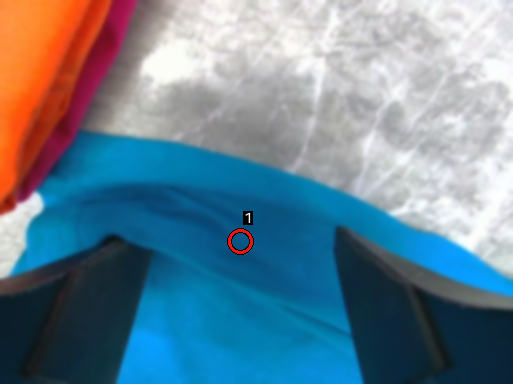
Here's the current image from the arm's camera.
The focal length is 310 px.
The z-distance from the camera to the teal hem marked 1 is 15.9 cm.
